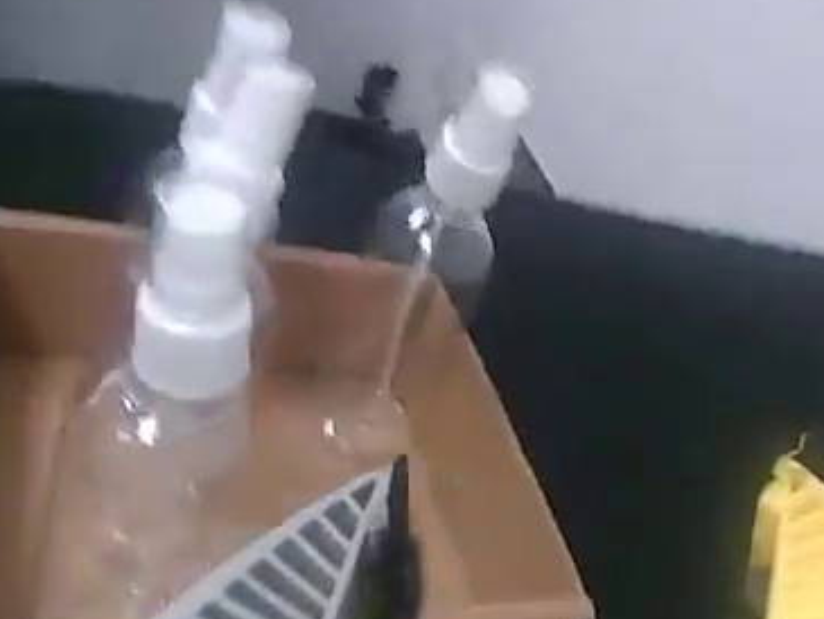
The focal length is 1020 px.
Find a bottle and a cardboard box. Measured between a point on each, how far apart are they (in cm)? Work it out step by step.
Bottle: at (152, 446), depth ≈ 22.6 cm
Cardboard box: at (46, 299), depth ≈ 32.5 cm
Difference in the image plane ≈ 7.5 cm
Depth difference = 32.5 − 22.6 = 9.9 cm
Straight-line distance = √(difference in the image plane² + depth difference²) = √(7.5² + 9.9²) = 12.4 cm
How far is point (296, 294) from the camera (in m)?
0.349
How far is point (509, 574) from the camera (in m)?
0.320
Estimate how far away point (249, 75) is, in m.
0.254
